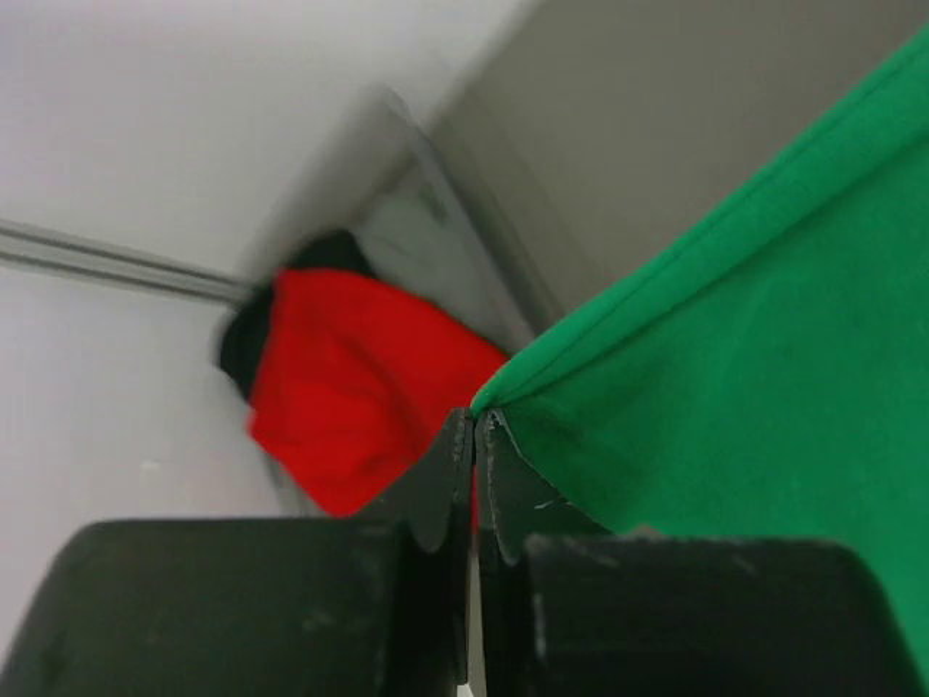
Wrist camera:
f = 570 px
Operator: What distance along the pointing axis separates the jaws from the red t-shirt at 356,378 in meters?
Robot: ~0.191 m.
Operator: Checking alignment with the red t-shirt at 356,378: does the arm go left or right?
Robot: Left.
